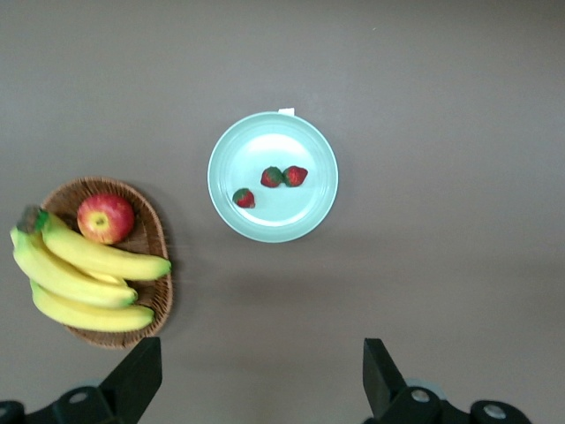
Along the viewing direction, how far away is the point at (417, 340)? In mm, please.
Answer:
577 mm
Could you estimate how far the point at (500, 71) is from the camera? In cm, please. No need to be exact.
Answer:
51 cm
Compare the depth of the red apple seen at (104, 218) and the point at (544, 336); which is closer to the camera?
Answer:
the red apple seen at (104, 218)
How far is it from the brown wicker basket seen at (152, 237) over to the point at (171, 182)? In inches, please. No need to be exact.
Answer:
4 in
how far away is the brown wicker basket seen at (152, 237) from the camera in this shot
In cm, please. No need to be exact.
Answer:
54 cm
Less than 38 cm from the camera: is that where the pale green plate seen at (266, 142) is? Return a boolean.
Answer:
false
